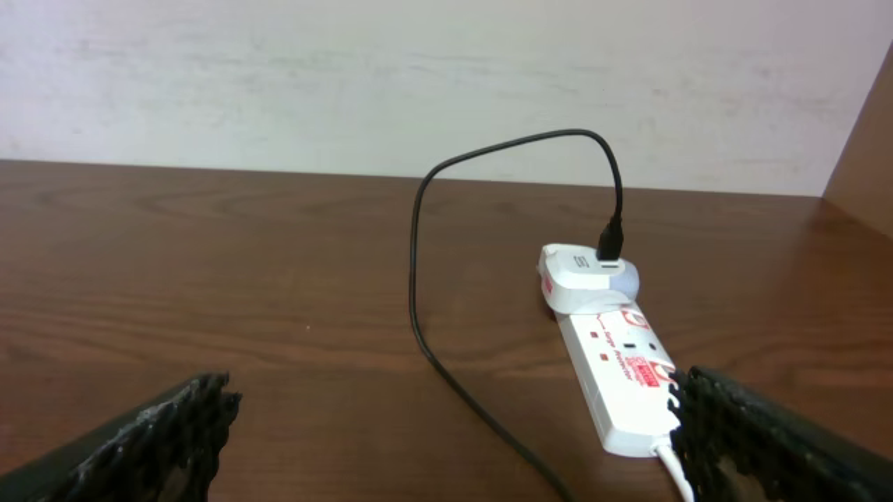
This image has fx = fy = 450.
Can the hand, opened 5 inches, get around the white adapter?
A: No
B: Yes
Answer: B: Yes
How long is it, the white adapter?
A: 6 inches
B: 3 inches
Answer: A: 6 inches
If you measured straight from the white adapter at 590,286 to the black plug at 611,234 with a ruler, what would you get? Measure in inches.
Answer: 2 inches
